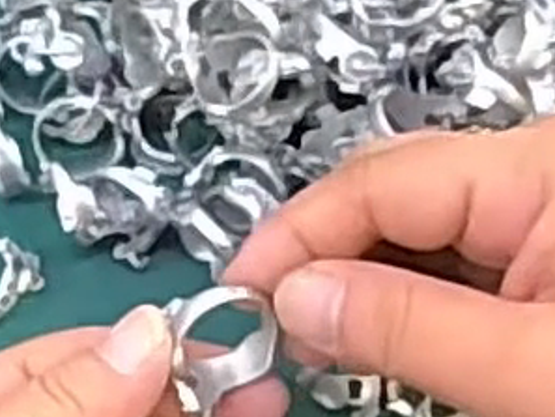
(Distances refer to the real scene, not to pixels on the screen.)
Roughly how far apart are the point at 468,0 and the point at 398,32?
0.025m

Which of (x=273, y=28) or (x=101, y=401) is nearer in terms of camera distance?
(x=101, y=401)

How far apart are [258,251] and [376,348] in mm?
31

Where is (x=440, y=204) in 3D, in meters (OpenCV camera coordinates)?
(0.031, -0.001, 0.245)

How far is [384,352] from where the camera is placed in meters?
0.244

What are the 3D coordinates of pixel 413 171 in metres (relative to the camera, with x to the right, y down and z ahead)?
(0.026, -0.007, 0.247)

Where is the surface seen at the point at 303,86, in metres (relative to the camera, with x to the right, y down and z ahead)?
(0.007, -0.034, 0.354)

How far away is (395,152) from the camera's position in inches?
9.87

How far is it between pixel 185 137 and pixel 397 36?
69mm

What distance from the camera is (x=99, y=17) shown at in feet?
1.218

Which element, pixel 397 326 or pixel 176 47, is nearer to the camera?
pixel 397 326

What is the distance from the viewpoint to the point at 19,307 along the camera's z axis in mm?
346

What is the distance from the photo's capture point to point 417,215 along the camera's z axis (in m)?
0.246

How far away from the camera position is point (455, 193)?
0.243m

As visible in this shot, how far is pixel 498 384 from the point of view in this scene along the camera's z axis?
0.231m

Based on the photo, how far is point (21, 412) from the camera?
242 millimetres

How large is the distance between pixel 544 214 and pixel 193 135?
14.9cm

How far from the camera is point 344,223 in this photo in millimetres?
252

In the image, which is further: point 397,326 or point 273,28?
point 273,28
